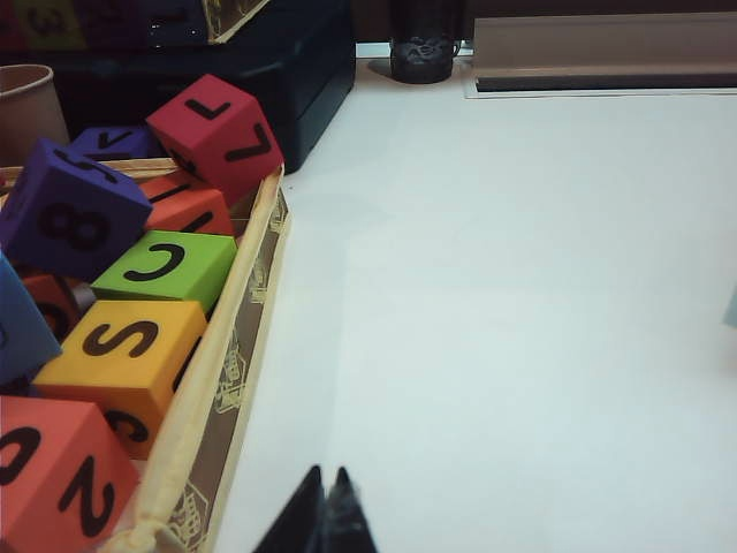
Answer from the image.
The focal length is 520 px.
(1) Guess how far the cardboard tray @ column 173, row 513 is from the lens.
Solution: About 17.0 centimetres
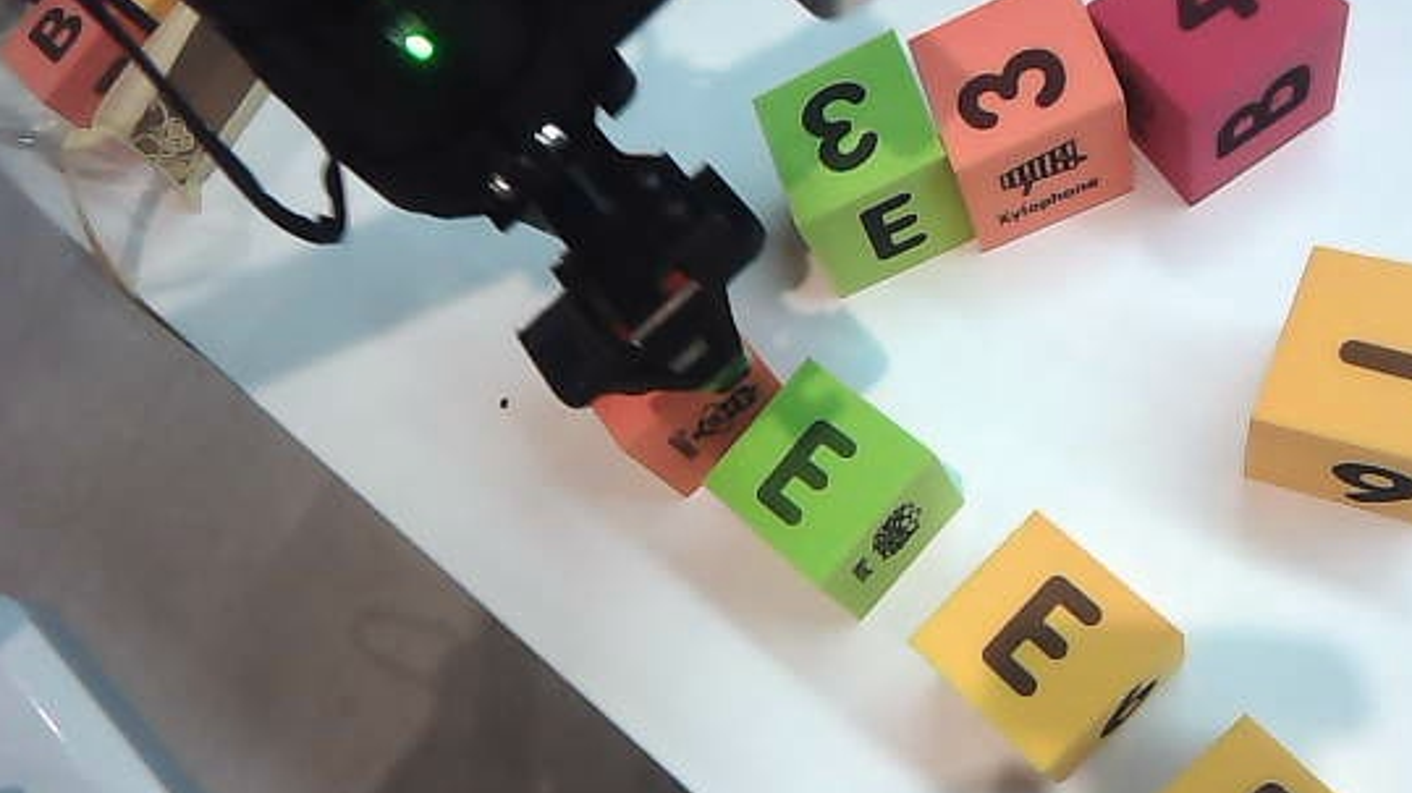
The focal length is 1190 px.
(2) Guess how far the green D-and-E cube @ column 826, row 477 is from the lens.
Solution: About 34.1 centimetres
